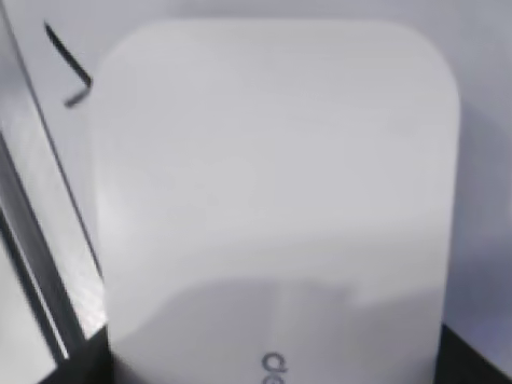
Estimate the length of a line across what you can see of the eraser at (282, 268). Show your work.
Real span ≈ 6.0 cm
Edge pixels: (104, 268), (446, 268)
Span in the image = 446 − 104 = 342 px
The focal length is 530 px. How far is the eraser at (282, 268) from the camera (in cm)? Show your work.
Distance = focal length × real span / span in the image = 530 × 6.0 / 342 = 9.3 cm
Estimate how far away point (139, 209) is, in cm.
8.9
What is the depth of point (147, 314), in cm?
9.5
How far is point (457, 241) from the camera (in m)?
0.128
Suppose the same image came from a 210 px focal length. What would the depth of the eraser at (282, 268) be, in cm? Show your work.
Distance = focal length × real span / span in the image = 210 × 6.0 / 342 = 3.7 cm
